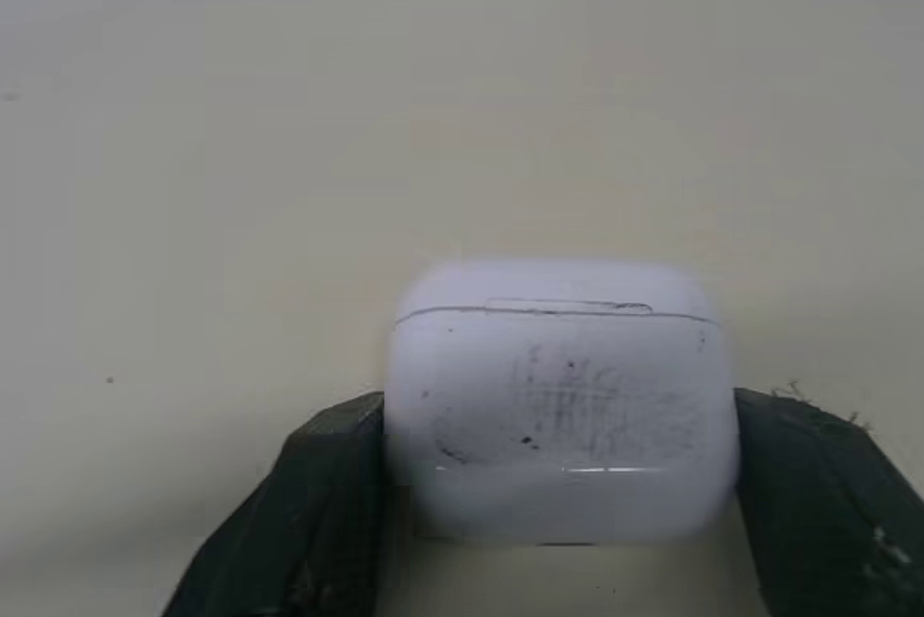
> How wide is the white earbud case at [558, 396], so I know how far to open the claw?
50 mm
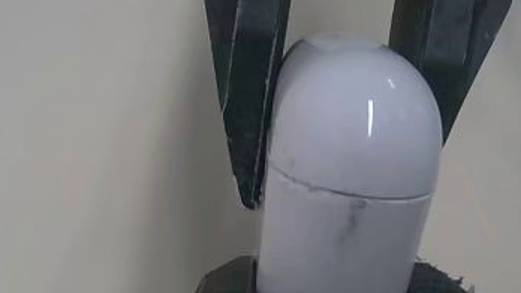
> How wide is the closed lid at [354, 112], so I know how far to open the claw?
20 mm
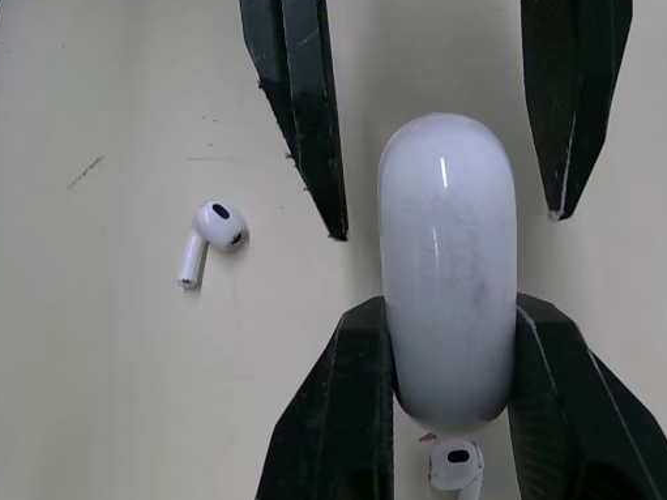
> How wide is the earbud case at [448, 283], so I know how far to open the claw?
21 mm
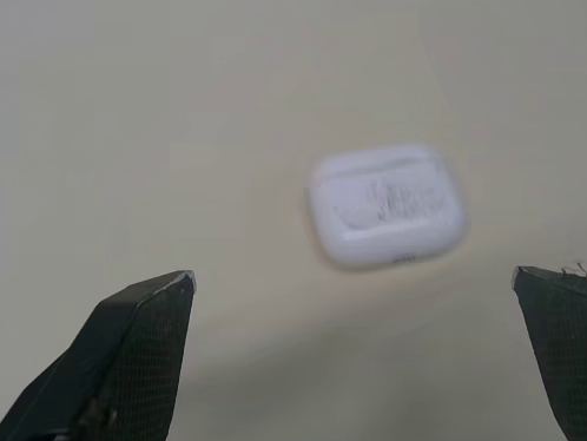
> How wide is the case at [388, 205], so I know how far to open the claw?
54 mm
